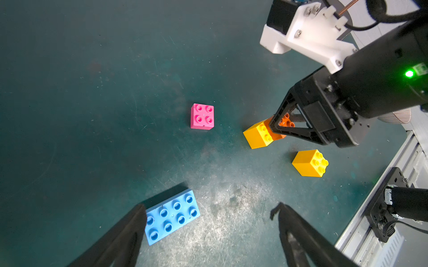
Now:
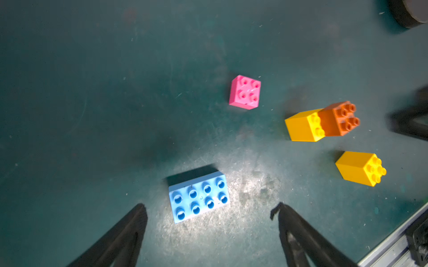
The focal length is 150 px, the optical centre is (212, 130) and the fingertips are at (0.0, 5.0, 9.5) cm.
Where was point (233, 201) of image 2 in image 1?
[206, 214]
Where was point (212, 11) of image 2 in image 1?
[167, 55]
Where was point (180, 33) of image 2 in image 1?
[141, 76]
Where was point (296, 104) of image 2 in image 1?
[250, 118]
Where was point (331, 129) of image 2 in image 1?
[276, 133]
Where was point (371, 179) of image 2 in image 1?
[318, 171]
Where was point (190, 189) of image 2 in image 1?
[160, 209]
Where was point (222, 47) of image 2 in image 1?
[179, 82]
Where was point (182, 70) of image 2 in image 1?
[146, 105]
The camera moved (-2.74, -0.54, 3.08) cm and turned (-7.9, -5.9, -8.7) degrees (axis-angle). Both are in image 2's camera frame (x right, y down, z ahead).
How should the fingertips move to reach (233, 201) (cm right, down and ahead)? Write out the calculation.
Match in image 1: (206, 214)
Lens distortion: small
Without the rotation = (206, 214) rotated by (7.9, 5.9, 8.7) degrees = (211, 188)
Parallax in x = 211 - 233 = -22 px
Pixels from centre = 211 - 212 = -1 px
Depth = (focal length * move right - pixels from centre * move ahead) / parallax = (150 * (-2.74) - (-1) * 3.08) / (-22) = (-411 - (-3.08)) / (-22) = -407.92 / (-22) = 18.5 cm
Right of the camera: about 2.7 cm
Down from the camera: about 8.2 cm
Offset = (right, down, depth) - fingertips = (2.7, 8.2, 18.5) - (0.0, 5.0, 9.5) = (2.7, 3.2, 9.0) cm
Between the fingers? no
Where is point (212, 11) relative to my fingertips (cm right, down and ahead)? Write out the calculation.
Match in image 1: (167, 55)
Lens distortion: small
Without the rotation = (167, 55) rotated by (7.9, 5.9, 8.7) degrees = (194, 24)
Parallax in x = 194 - 212 = -18 px
Pixels from centre = 194 - 212 = -18 px
Depth = (focal length * move right - pixels from centre * move ahead) / parallax = (150 * (-2.74) - (-18) * 3.08) / (-18) = (-411 - (-55.44)) / (-18) = -355.56 / (-18) = 19.8 cm
Right of the camera: about 0.0 cm
Down from the camera: about -14.8 cm
Offset = (right, down, depth) - fingertips = (0.0, -14.8, 19.8) - (0.0, 5.0, 9.5) = (0.0, -19.8, 10.3) cm
Between the fingers? no
